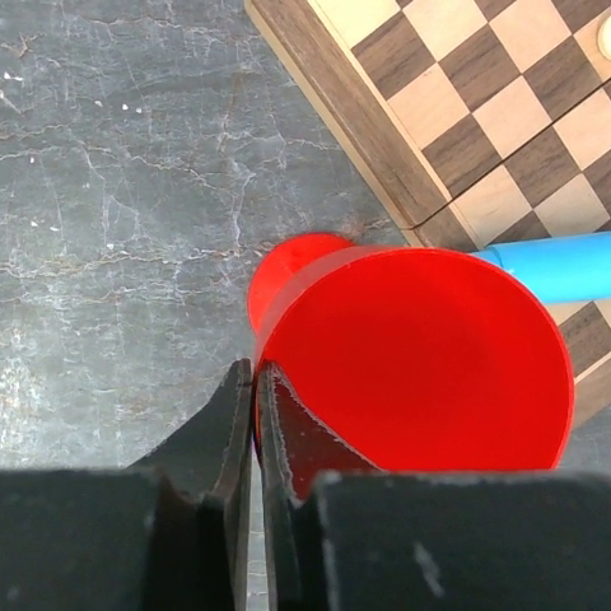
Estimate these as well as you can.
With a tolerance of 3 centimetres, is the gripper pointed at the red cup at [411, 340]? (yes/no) No.
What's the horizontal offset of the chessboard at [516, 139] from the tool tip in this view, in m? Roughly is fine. 0.13 metres right.
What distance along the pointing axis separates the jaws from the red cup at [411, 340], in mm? Around 9 millimetres.
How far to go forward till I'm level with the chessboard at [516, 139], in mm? Around 155 millimetres.
